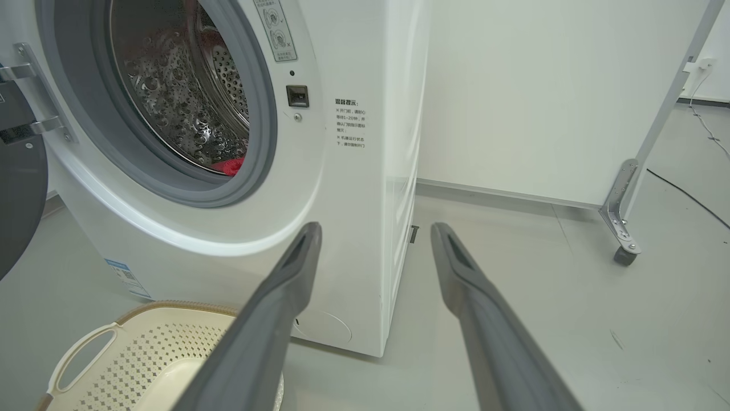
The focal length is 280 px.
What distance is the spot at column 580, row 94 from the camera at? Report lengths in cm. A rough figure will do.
65 cm
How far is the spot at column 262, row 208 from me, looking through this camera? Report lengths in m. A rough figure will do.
0.38 m
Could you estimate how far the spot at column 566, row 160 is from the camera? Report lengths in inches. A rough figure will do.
29 in
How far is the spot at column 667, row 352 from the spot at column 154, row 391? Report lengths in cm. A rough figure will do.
96 cm
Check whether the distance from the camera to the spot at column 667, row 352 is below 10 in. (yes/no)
no
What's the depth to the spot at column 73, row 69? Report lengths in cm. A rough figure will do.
34 cm
